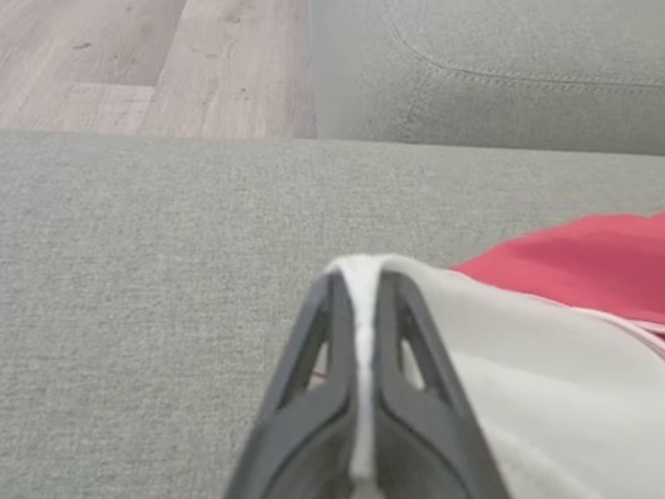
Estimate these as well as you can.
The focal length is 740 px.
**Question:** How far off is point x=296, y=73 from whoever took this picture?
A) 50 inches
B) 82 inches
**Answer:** A)

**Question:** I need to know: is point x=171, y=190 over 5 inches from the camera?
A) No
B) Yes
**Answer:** B)

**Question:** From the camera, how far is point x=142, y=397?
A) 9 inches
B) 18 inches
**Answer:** A)

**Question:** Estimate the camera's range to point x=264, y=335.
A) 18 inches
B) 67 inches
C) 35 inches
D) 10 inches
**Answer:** D)

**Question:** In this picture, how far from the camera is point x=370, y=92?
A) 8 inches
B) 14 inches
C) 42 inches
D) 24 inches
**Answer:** D)

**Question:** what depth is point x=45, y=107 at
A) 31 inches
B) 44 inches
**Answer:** B)

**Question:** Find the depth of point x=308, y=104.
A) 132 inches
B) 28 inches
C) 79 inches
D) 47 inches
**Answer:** D)

